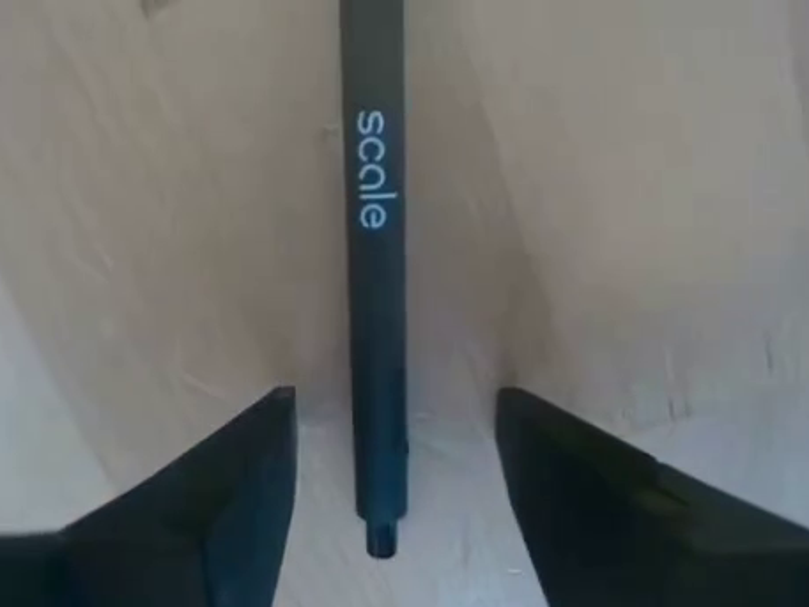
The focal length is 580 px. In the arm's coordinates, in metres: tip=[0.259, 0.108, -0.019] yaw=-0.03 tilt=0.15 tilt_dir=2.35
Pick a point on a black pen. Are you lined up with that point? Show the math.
Black pen: pixel (376, 266)
Spot straight below the gripper: (406, 414)
Error right in the picture ≈ -0.006 m
Error up in the picture ≈ 0.029 m
Picture right, in the arm's axes = (cos(yaw), sin(yaw)) = (cos(-0.03), sin(-0.03)) = (1.000, -0.030)
Picture up, in the arm's axes = (-sin(yaw), cos(yaw)) = (0.030, 1.000)
Move = error right * picture right + error up * picture up = -0.006 * (1.000, -0.030) + 0.029 * (0.030, 1.000) = (-0.005, 0.029) m
Goal = tip + move = (0.259, 0.108) + (-0.005, 0.029) = (0.254, 0.137) m
Length of the move = sqrt((-0.005)^2 + 0.029^2) = 0.029 m
Lined up (within 0.02 m)? 0.029 >= 0.02, so no
